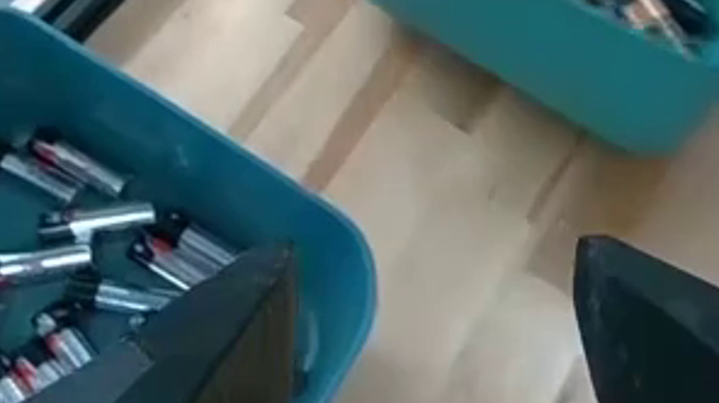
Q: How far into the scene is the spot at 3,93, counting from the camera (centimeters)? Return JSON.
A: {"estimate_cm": 33.6}
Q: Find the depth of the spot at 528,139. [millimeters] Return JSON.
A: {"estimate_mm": 380}
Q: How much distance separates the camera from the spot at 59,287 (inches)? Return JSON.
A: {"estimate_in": 13.3}
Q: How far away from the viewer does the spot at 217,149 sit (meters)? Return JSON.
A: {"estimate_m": 0.290}
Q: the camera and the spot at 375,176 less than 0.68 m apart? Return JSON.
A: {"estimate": true}
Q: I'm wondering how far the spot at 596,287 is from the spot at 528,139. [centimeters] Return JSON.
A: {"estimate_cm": 28.9}
